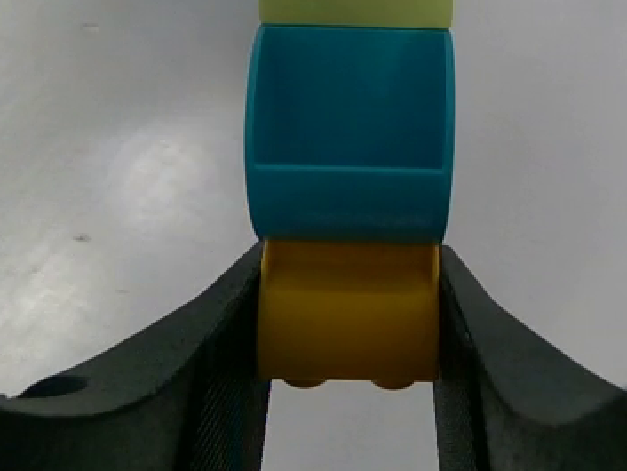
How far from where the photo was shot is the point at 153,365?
3.46 inches

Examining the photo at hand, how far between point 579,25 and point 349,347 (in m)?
0.184

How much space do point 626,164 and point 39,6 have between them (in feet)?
0.737

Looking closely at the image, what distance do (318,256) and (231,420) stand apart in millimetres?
29

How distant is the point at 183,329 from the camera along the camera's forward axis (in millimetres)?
101

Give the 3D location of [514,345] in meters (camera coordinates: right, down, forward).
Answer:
(0.027, 0.015, 0.092)

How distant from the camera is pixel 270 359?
0.386 ft

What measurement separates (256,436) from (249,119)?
0.057 m

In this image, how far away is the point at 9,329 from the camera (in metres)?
0.223

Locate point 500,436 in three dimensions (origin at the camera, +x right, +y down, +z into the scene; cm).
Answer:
(1.7, 1.9, 6.5)

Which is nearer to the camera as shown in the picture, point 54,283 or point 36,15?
point 36,15

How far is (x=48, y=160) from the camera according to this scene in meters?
0.206

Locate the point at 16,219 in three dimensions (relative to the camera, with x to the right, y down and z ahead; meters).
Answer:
(-0.085, -0.005, 0.210)

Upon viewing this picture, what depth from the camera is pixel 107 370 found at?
86 millimetres

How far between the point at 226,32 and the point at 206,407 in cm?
14.3

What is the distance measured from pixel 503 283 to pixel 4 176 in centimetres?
18.6

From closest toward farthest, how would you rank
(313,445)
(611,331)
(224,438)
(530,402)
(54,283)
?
(530,402)
(224,438)
(54,283)
(313,445)
(611,331)

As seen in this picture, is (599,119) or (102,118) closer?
(102,118)

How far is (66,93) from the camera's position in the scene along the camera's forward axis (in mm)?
199

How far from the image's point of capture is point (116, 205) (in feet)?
0.714

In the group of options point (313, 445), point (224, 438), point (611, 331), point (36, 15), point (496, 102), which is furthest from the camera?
point (611, 331)

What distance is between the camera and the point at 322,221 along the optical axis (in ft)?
0.363

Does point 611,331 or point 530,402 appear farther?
point 611,331
